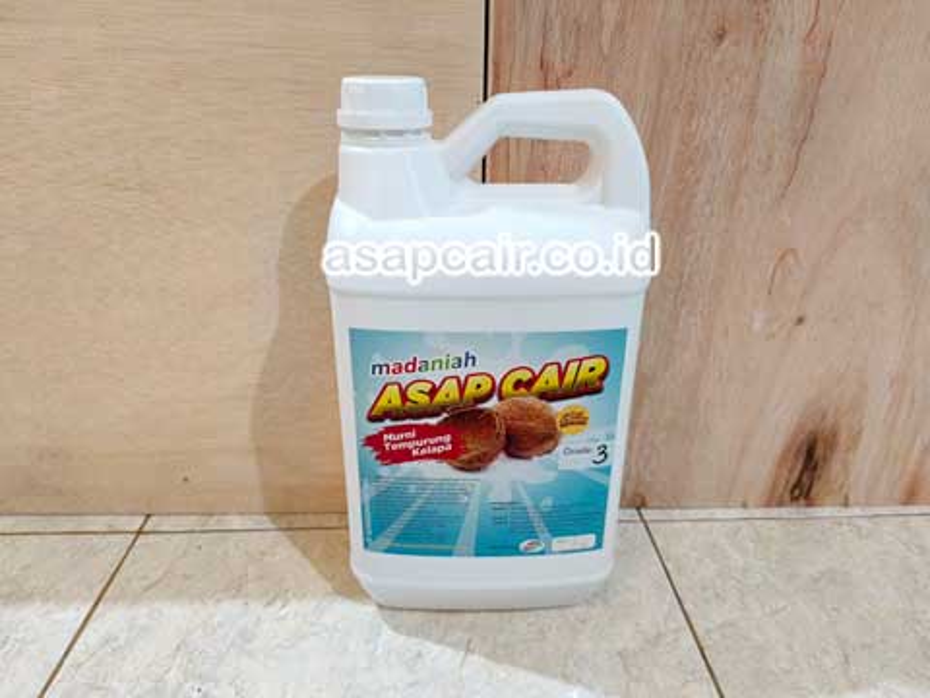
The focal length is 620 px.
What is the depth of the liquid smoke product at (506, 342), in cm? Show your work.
Endpoints: (500, 95), (466, 609)
True span ≈ 32.3 cm
Span in the image = √((500 - 466)² + (609 - 95)²) = 515 px
Depth = focal length · true span / span in the image = 620 · 32.3 / 515 = 38.9 cm
